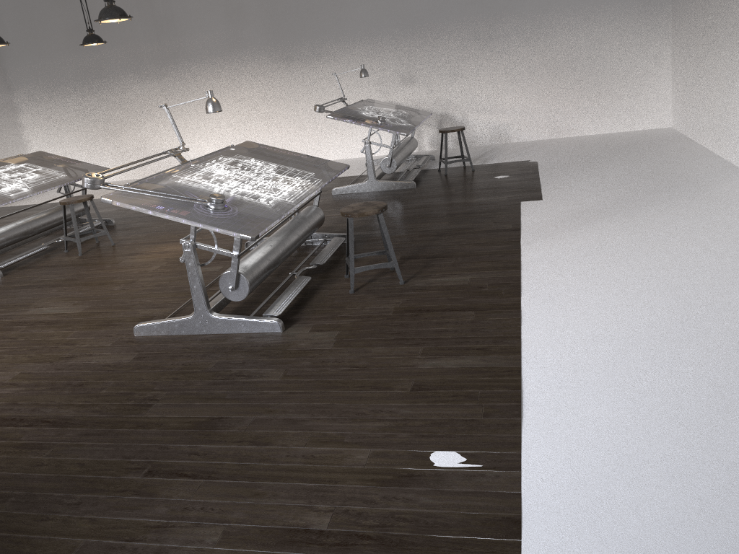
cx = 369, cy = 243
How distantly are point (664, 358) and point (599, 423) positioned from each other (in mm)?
621

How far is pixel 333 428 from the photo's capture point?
2664 mm

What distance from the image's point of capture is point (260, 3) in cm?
950

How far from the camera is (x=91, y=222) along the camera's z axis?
6483 mm

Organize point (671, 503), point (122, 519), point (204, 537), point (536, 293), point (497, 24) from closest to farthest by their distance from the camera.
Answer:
point (671, 503)
point (204, 537)
point (122, 519)
point (536, 293)
point (497, 24)

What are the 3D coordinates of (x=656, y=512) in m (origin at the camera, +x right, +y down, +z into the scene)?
(0.89, 0.83, 1.97)

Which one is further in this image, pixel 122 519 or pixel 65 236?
pixel 65 236

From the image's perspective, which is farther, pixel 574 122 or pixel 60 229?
pixel 574 122

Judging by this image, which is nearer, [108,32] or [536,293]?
[536,293]

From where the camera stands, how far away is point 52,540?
2.21m

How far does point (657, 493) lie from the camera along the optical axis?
2052 millimetres

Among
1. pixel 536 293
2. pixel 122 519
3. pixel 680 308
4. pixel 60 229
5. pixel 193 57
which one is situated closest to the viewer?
pixel 122 519

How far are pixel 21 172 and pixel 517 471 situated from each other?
245 inches

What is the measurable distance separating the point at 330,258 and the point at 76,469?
2.64 meters

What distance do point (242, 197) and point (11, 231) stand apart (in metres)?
3.41

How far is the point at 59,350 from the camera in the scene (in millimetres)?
3893

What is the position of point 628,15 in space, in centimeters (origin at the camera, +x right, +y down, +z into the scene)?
(343, -303, 848)

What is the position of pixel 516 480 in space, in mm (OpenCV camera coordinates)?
(506, 816, 2204)

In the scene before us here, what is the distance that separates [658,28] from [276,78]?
17.8 ft

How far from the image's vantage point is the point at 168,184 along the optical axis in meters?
3.95

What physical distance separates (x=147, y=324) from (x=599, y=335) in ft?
8.52

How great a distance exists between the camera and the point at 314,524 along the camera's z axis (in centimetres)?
212

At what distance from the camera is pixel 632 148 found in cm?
764
